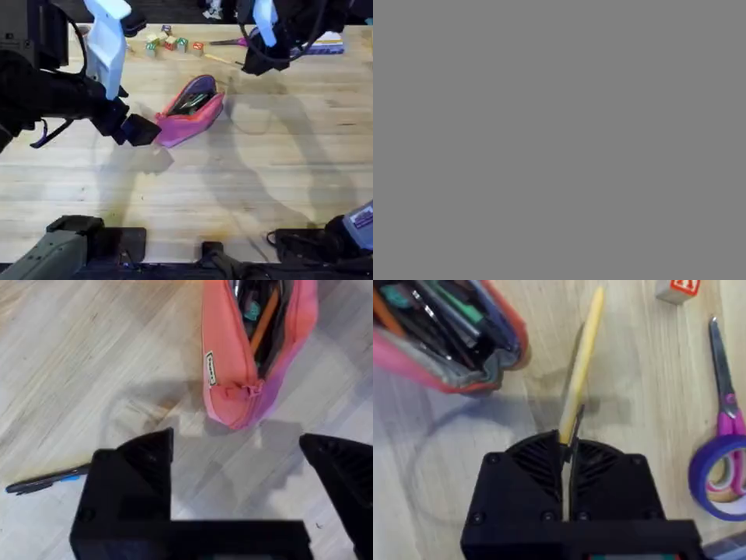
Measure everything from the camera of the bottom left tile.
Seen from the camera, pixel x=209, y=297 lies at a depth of 26.9 centimetres.
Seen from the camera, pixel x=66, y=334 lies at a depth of 34.4 centimetres.
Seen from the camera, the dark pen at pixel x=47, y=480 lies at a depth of 34.0 centimetres.
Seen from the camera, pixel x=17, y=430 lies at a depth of 34.5 centimetres.
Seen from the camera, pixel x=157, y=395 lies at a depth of 34.3 centimetres.
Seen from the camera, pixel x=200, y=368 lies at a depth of 34.2 centimetres.
